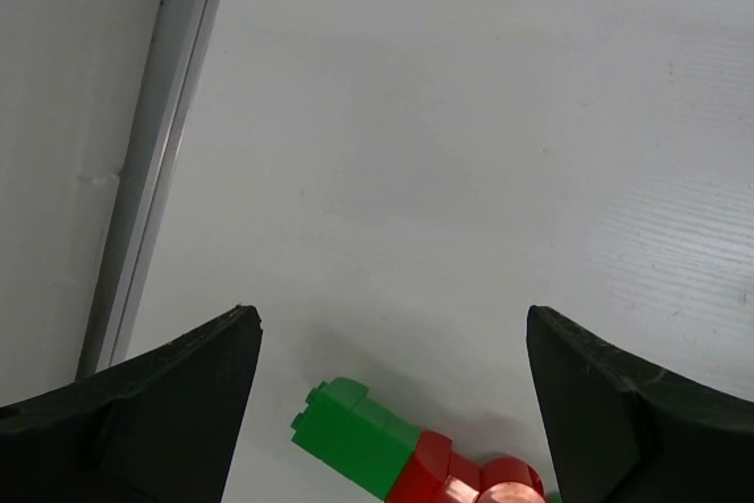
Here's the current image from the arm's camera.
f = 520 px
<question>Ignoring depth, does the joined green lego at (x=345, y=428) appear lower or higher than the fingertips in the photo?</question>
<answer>Lower.</answer>
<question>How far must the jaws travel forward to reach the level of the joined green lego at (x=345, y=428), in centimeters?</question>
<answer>Around 2.0 cm.</answer>
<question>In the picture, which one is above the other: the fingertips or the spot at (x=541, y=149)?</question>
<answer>The spot at (x=541, y=149).</answer>
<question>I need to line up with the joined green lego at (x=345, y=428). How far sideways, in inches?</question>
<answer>Left by 1.1 in.</answer>
